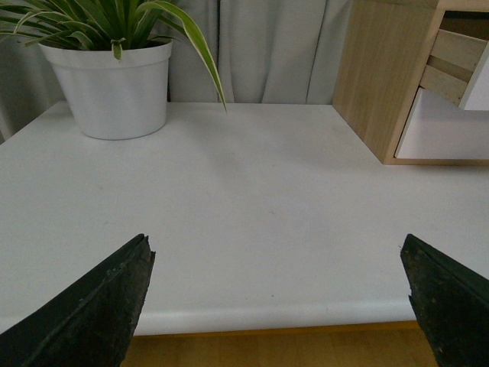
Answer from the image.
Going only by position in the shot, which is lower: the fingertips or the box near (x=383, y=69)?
the fingertips
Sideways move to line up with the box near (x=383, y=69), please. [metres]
0.192 to the right
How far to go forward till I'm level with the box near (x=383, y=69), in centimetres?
38.7
